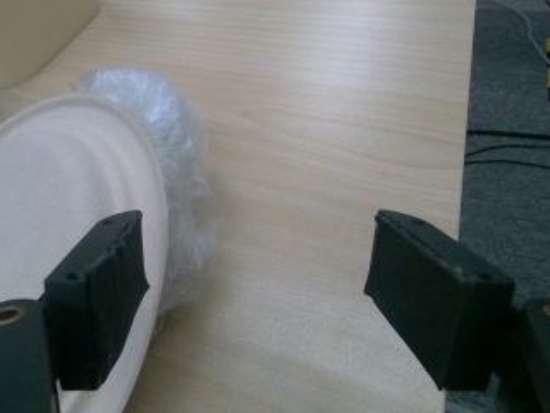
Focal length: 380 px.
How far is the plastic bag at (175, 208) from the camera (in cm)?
17.8
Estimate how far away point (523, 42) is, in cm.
126.8
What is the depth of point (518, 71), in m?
1.19
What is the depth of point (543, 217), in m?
0.91
